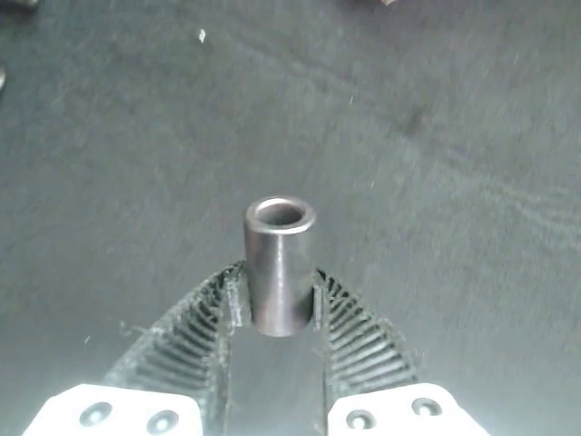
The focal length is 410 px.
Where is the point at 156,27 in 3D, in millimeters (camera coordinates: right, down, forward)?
(-65, -92, 207)

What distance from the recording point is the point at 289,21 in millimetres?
215

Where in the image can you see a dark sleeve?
(280, 263)

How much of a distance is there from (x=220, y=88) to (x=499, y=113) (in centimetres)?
15.7

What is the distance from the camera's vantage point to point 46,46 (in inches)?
7.93

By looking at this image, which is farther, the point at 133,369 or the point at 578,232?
the point at 578,232

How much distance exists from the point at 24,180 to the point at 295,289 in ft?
0.541

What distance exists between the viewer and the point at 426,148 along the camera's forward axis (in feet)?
0.758

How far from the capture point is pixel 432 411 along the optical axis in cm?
7.6

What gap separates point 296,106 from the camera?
0.721ft

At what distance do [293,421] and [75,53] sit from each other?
0.747 ft

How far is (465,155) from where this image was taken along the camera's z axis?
23.4cm

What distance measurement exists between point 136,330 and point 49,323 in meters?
0.044

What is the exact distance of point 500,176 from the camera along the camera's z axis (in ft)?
0.781

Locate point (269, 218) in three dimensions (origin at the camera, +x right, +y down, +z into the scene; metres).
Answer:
(-0.005, 0.002, 0.122)

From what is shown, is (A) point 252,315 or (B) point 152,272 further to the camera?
(B) point 152,272

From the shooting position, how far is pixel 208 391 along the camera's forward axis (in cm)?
8.4
